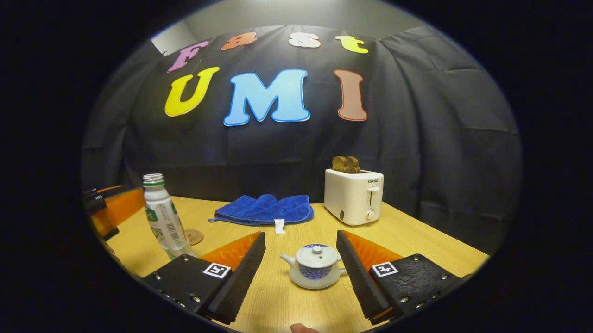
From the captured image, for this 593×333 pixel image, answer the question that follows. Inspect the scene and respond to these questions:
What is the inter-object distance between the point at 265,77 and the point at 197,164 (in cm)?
56.2

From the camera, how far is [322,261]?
0.159 meters

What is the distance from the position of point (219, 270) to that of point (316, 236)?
313 millimetres

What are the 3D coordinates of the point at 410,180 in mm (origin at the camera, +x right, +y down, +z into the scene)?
(491, 52, 502)

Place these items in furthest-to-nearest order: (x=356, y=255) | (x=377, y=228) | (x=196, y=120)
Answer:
(x=196, y=120) → (x=377, y=228) → (x=356, y=255)

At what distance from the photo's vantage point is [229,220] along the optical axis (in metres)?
0.409

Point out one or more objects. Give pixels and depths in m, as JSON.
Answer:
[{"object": "white toaster", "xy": [354, 196], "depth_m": 0.355}, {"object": "folded blue cloth", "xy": [264, 209], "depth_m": 0.434}, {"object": "lidded teapot", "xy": [315, 273], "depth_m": 0.152}]

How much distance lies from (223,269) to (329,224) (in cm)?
37.9

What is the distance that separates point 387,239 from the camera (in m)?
0.267

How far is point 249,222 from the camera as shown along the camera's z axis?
398 millimetres

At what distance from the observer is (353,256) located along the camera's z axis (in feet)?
0.294

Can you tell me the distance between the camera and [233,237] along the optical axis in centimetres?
32.2

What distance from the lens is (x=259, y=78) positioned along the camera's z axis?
0.557 metres

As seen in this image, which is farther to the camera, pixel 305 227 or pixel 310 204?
pixel 310 204

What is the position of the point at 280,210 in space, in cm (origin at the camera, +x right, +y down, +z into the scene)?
(-5.3, 14.3, 44.0)

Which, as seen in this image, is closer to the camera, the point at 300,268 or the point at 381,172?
the point at 300,268

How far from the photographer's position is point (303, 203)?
48.3 cm

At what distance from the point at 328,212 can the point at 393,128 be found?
20.79 inches
